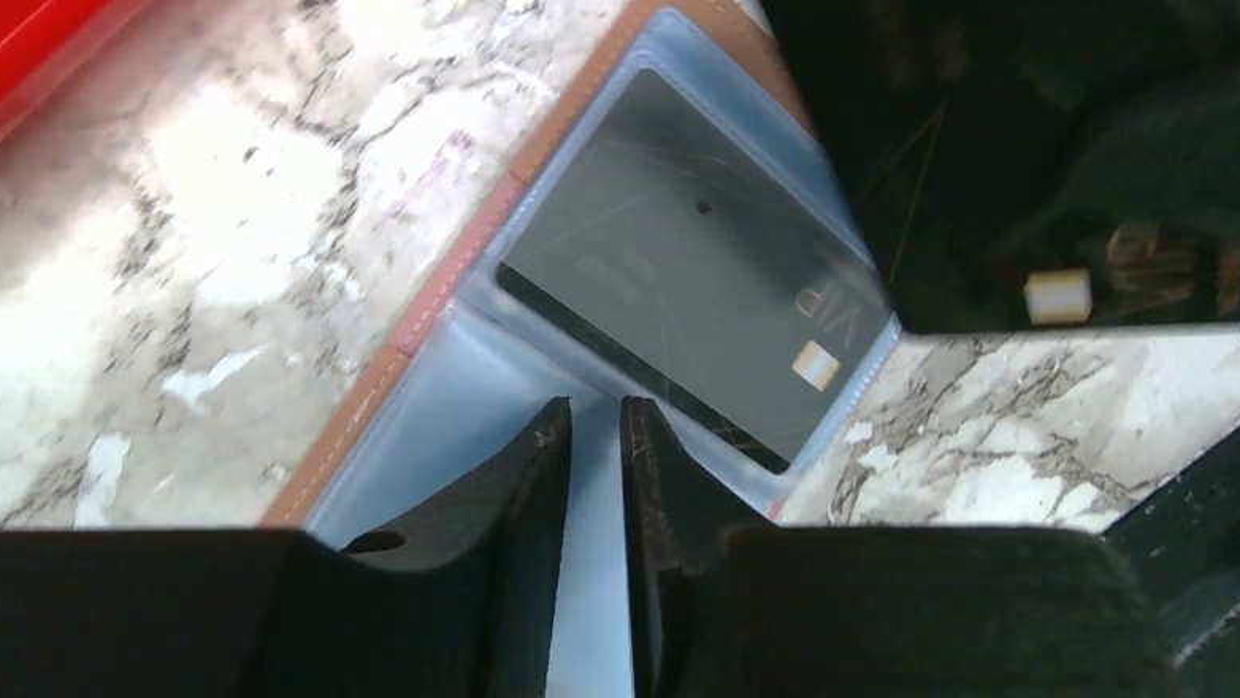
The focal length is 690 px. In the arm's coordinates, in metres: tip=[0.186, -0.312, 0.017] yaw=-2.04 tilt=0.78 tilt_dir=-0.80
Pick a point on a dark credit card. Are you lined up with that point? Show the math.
Dark credit card: pixel (671, 260)
Where the gripper would land if lowered straight down: (586, 402)
Error right in the image ≈ 0.019 m
Error up in the image ≈ 0.032 m
Image right, in the arm's axes = (cos(yaw), sin(yaw)) = (cos(-2.04), sin(-2.04)) = (-0.452, -0.892)
Image up, in the arm's axes = (-sin(yaw), cos(yaw)) = (0.892, -0.452)
Move = error right × image right + error up × image up = 0.019 × (-0.452, -0.892) + 0.032 × (0.892, -0.452) = (0.020, -0.031) m
Goal = tip + move = (0.186, -0.312) + (0.020, -0.031) = (0.206, -0.343) m
Distance to move = √(0.020² + (-0.031)²) = 0.037 m
Lined up (within 0.02 m)? 0.037 ≥ 0.02, so no
